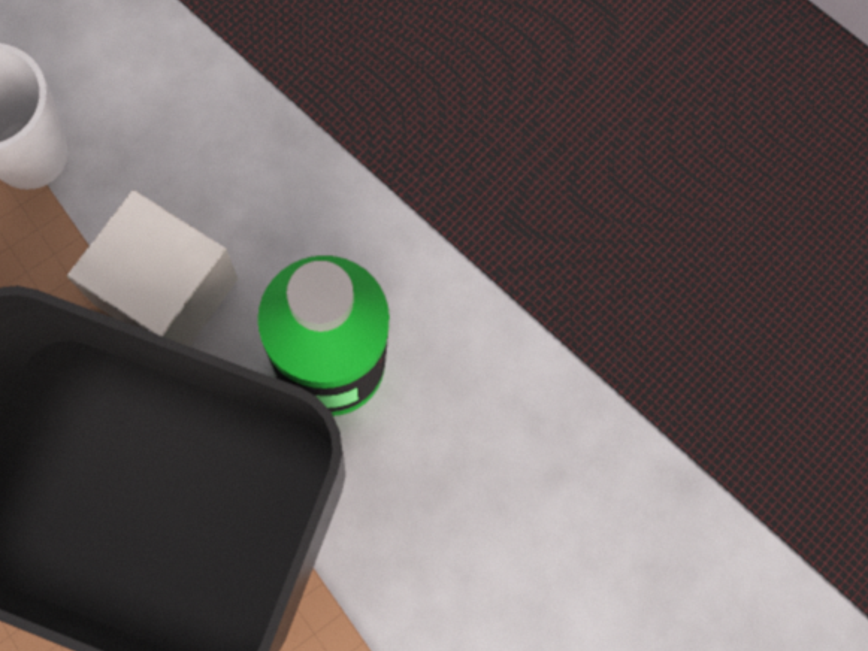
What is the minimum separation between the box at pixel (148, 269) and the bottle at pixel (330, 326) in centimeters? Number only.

4.2

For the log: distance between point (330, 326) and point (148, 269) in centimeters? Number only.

13.8

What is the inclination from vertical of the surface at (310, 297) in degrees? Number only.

90

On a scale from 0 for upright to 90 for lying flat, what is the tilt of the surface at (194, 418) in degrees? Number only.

90

